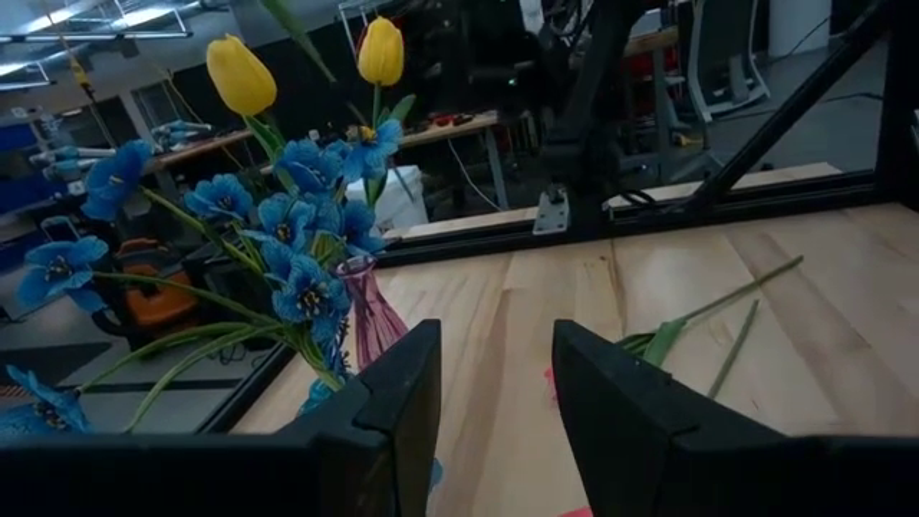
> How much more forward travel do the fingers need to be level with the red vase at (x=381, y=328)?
280 millimeters forward.
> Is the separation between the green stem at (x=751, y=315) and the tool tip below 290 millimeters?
No.
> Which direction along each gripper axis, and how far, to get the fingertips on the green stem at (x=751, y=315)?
Move the gripper 263 millimeters right, 141 millimeters down and 299 millimeters forward.
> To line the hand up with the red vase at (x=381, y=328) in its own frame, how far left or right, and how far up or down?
The sideways and vertical offset from the gripper's axis to the red vase at (x=381, y=328) is 85 millimeters left and 144 millimeters down.
